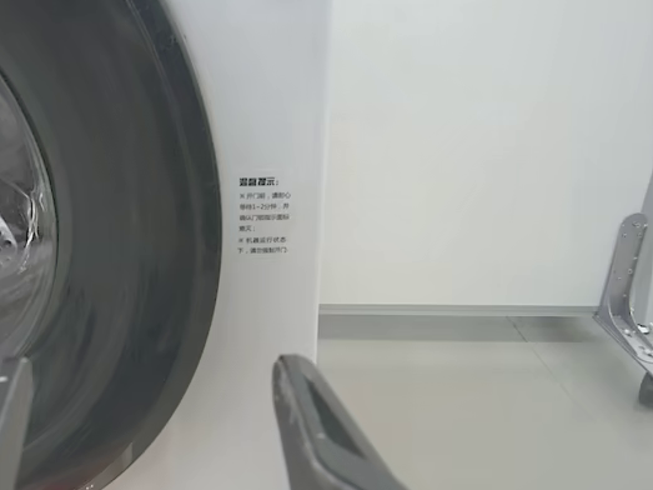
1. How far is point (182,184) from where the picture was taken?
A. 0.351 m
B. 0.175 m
A
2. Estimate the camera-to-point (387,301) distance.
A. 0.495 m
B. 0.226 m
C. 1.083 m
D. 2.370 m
C
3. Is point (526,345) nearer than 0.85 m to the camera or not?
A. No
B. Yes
A
